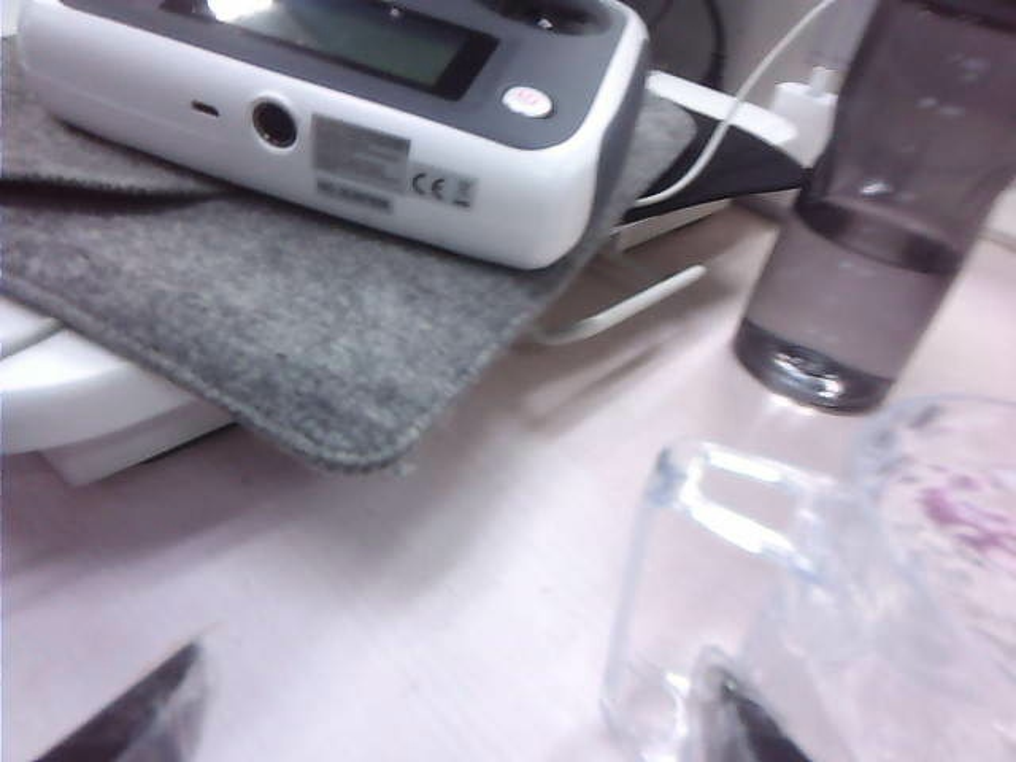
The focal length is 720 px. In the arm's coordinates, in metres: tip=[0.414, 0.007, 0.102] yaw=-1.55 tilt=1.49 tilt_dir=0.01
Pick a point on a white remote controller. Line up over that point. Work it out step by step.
White remote controller: at (365, 111)
Where the gripper would land: below the picture
Offset right in the picture ≈ -0.038 m
Offset up in the picture ≈ 0.133 m
Picture right, in the arm's axes = (cos(yaw), sin(yaw)) = (cos(-1.55), sin(-1.55)) = (0.021, -1.000)
Picture up, in the arm's axes = (-sin(yaw), cos(yaw)) = (1.000, 0.021)
Move = offset right * picture right + offset up * picture up = -0.038 * (0.021, -1.000) + 0.133 * (1.000, 0.021) = (0.132, 0.041) m
New position = tip + move = (0.414, 0.007) + (0.132, 0.041) = (0.546, 0.048) m
Length of the move = sqrt(0.132^2 + 0.041^2) = 0.138 m
Lined up before the move (within 0.02 m)? 0.138 >= 0.02, so no
